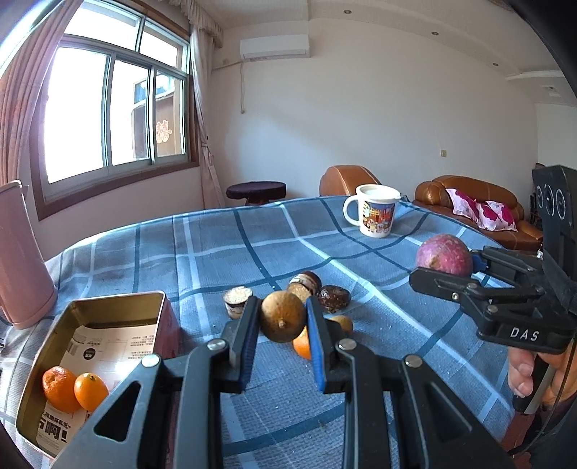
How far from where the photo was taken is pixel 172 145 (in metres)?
1.856

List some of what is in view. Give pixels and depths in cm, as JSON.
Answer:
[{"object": "brown fruit", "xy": [282, 316], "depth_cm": 10.4}, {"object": "tin", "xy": [108, 301], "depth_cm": 19.1}, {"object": "bench", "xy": [256, 191], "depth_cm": 202.5}]

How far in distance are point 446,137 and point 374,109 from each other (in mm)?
1070

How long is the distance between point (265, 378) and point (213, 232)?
11.67 inches

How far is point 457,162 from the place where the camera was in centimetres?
207.8

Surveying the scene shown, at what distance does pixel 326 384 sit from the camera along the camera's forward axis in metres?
0.066

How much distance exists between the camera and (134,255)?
1.091ft

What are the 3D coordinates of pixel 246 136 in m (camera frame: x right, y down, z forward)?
(-0.407, -1.275, 2.304)

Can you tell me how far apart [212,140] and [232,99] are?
0.559 m

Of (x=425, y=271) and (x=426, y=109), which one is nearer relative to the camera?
(x=425, y=271)

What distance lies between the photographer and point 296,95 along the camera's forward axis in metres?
2.044

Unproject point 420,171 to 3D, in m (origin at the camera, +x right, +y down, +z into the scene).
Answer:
(1.709, -0.936, 2.223)

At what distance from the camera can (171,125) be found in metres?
1.755

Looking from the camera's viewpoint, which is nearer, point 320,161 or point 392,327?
point 392,327

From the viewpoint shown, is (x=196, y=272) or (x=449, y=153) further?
(x=449, y=153)

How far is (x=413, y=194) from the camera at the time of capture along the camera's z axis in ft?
7.719

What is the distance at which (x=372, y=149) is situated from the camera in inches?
87.02

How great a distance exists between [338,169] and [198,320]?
4.767 ft
